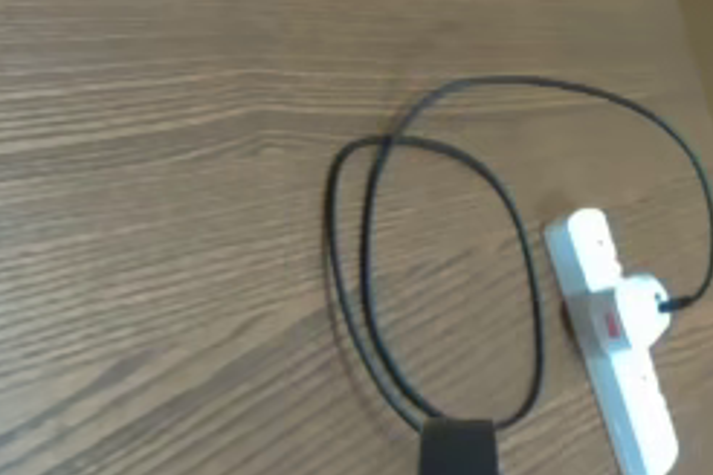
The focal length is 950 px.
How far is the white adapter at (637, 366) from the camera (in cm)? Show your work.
Real size ≈ 20.6 cm
Edge pixels: (586, 211), (671, 466)
Size in the image = sqrt((671 - 586)^2 + (466 - 211)^2) = 269 px
Depth = focal length * real size / size in the image = 950 * 20.6 / 269 = 72.8 cm
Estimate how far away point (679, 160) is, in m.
0.920
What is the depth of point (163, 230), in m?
0.434
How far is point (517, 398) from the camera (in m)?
0.626
